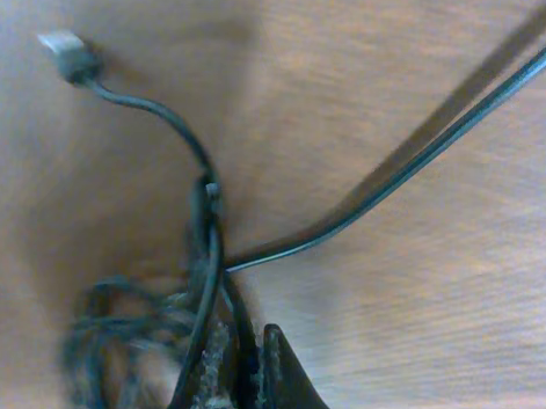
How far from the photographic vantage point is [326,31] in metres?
0.107

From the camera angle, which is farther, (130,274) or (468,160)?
(130,274)

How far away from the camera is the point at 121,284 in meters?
0.169

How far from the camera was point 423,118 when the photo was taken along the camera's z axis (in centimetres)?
10.0

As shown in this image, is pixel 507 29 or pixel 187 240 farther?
pixel 187 240

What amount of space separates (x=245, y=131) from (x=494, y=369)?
100mm

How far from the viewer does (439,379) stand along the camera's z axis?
11.0 cm

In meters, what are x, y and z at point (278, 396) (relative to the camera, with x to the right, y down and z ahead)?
(0.001, 0.030, 0.059)

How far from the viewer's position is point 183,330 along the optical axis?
15.2 cm

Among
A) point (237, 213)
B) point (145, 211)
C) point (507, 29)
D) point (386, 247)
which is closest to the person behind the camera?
point (507, 29)

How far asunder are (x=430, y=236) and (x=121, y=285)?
0.133 m

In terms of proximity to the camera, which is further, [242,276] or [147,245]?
[147,245]

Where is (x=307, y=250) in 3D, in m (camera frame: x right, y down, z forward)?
(0.011, 0.015, 0.122)

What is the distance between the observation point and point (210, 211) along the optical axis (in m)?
0.135

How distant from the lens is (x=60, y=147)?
0.564ft

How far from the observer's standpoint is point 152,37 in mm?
135

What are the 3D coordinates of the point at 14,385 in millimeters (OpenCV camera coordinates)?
(-173, 121, 242)

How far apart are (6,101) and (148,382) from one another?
0.159 meters

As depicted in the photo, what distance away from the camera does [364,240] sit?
0.370 ft

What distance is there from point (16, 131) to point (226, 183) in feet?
0.431

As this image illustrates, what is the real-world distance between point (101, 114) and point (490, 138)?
0.142 meters

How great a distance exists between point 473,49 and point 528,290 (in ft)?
0.200

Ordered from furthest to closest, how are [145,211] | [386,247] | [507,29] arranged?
1. [145,211]
2. [386,247]
3. [507,29]
